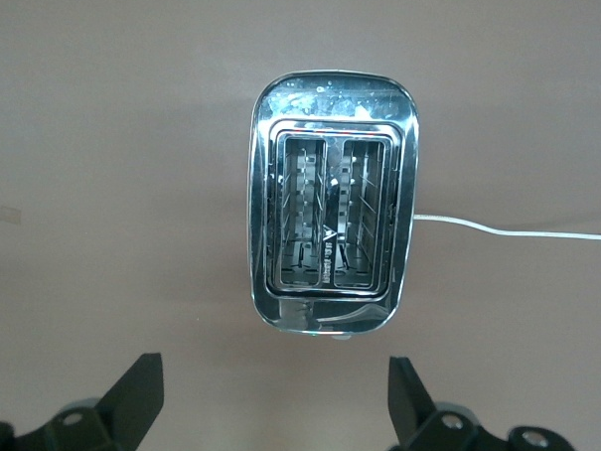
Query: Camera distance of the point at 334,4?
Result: 48.3 cm
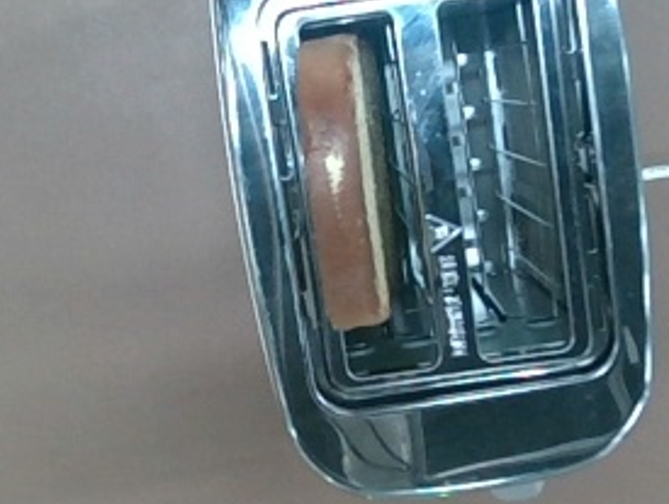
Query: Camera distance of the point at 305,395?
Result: 37.6 cm
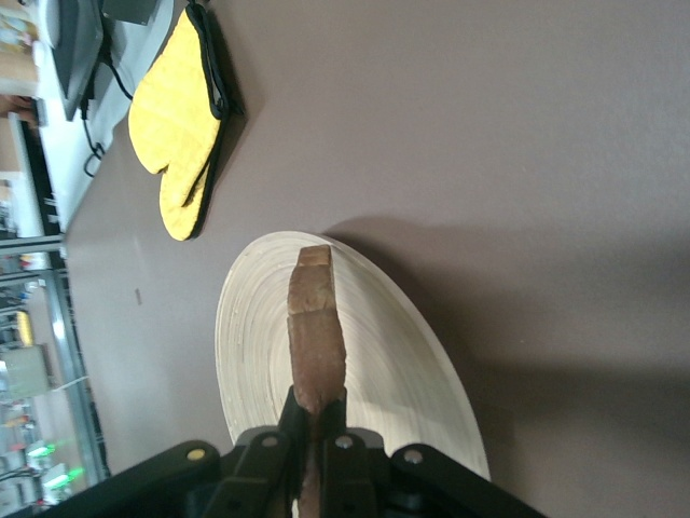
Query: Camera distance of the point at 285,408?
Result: 14.2 cm
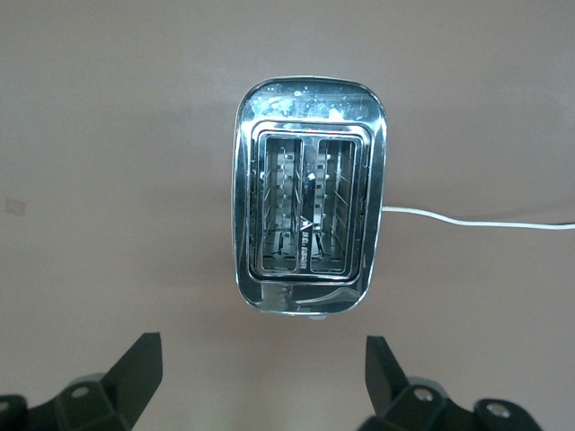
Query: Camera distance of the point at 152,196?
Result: 53.7 cm
